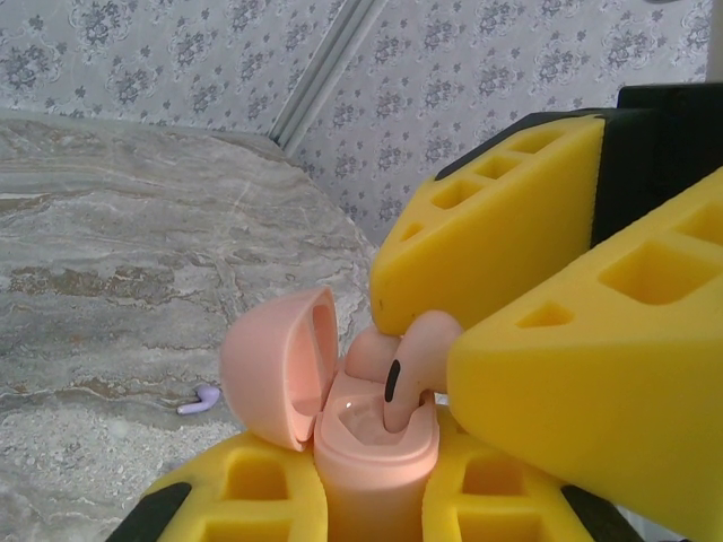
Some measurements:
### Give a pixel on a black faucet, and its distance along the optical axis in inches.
not in this picture

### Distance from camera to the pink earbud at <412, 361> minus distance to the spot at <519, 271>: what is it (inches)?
-1 inch

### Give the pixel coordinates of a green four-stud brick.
not in frame

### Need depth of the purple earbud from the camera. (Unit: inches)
13 inches

